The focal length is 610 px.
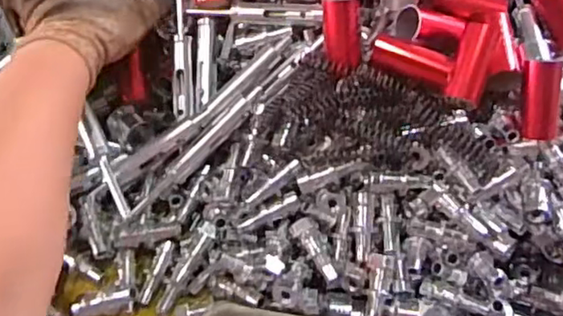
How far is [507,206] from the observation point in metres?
0.468

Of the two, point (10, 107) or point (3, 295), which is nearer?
point (3, 295)

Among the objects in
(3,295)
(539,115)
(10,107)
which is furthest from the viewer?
(539,115)

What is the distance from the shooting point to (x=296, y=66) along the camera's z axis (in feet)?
1.649

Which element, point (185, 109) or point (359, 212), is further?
point (185, 109)

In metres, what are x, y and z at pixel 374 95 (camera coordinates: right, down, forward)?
(0.074, -0.050, 0.473)

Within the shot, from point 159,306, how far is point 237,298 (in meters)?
0.066

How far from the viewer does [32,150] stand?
396mm

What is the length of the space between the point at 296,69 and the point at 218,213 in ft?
0.437

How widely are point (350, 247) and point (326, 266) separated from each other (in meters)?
0.027

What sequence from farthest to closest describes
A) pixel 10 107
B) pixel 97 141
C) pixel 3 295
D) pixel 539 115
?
1. pixel 97 141
2. pixel 539 115
3. pixel 10 107
4. pixel 3 295

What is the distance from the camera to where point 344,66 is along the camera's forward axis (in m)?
0.478

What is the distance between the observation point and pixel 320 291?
1.554ft

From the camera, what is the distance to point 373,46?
0.465 meters

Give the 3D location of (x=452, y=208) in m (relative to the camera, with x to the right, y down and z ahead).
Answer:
(0.127, 0.037, 0.447)

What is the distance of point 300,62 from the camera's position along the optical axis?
19.69 inches

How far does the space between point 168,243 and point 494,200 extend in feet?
0.866

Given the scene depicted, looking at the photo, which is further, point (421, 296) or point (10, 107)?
point (421, 296)

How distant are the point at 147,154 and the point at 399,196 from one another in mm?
207

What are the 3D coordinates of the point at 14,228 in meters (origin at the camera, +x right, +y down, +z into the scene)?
(-0.149, 0.039, 0.358)

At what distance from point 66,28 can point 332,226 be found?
0.826ft

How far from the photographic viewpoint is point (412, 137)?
18.29 inches

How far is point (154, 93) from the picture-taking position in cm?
57.0
